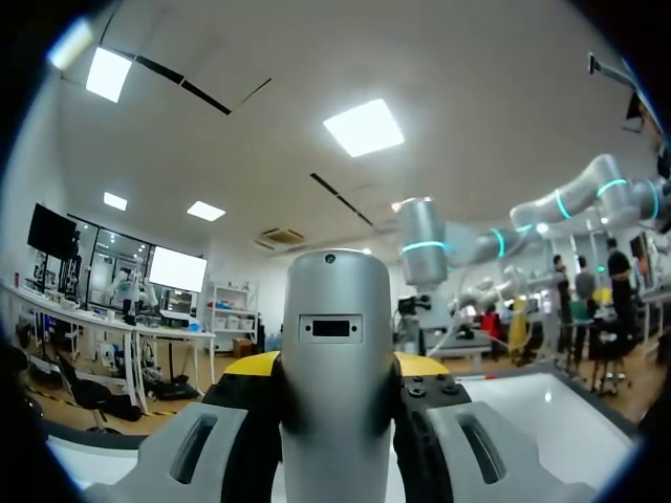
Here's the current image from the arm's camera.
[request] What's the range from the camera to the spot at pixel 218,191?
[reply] 279 centimeters
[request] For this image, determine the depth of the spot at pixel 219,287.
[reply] 414 centimeters
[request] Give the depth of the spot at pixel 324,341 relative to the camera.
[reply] 8 centimeters
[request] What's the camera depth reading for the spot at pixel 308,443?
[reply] 7 centimeters
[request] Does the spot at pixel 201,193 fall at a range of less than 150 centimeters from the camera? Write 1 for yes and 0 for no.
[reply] 0
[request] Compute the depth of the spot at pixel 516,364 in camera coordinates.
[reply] 244 centimeters
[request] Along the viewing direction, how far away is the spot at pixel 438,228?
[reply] 46 centimeters
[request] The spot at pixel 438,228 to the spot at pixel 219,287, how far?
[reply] 464 centimeters
